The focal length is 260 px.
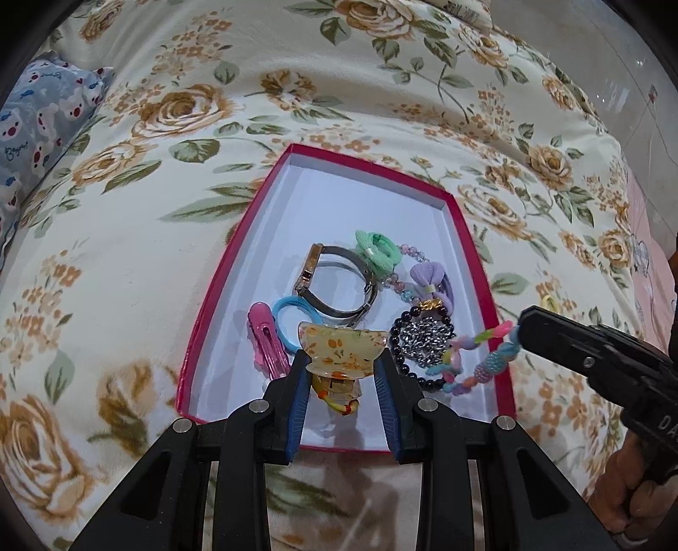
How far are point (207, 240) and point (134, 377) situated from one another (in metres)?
0.122

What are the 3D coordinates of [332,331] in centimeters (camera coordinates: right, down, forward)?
(-0.5, 1.8, 11.7)

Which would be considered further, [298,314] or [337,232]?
[337,232]

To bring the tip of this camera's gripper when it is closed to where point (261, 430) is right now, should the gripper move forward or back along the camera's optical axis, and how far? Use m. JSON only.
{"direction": "back", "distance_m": 0.059}

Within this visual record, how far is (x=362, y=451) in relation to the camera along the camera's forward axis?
4.42 inches

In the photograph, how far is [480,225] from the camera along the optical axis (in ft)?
1.022

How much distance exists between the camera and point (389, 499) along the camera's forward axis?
118 millimetres

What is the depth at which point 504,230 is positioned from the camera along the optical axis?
1.045 feet

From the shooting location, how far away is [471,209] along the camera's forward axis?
32.5cm

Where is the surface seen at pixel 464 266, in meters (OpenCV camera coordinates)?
(0.124, -0.024, 0.248)

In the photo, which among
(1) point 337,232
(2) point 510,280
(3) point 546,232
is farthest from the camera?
(3) point 546,232

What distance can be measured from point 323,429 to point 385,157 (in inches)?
14.17

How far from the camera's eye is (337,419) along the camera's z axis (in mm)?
144

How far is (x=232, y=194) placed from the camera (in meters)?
0.227

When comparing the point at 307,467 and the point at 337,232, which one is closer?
the point at 307,467

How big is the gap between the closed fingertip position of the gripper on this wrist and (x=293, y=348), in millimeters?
41

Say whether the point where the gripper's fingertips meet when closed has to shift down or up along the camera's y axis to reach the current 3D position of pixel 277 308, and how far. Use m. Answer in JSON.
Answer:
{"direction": "up", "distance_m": 0.022}

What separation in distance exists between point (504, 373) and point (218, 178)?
1.126ft

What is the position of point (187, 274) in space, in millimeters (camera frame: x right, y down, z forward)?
(-116, -12, 170)

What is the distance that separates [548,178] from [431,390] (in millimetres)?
700

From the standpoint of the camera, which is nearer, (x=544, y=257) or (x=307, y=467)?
(x=307, y=467)

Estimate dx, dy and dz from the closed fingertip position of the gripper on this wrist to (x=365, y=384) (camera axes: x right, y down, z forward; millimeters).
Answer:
(14, 26, 30)

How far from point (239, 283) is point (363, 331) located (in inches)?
4.10

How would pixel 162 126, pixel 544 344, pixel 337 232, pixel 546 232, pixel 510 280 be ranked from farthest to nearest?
pixel 546 232
pixel 162 126
pixel 510 280
pixel 337 232
pixel 544 344

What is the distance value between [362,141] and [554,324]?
1.215 ft

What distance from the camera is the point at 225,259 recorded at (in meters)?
0.155

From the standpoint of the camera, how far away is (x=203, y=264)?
17.7cm
